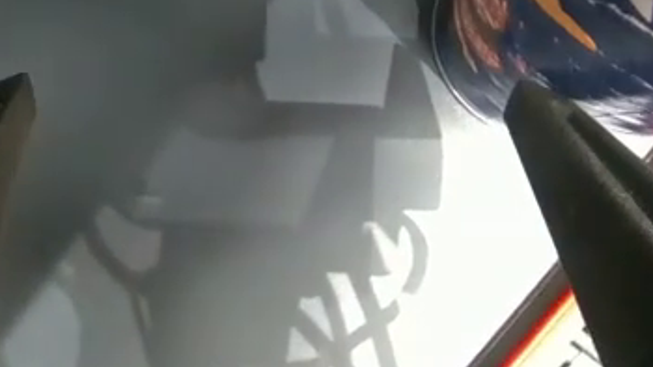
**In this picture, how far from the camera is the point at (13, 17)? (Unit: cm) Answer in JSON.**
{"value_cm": 19.4}

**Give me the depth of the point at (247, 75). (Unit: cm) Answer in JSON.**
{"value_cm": 19.5}

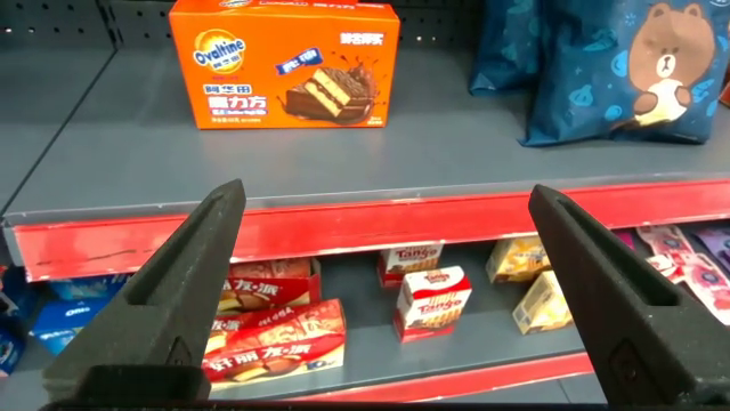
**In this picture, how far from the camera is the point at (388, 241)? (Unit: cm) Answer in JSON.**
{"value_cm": 31.7}

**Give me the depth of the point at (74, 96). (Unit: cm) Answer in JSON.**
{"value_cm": 36.5}

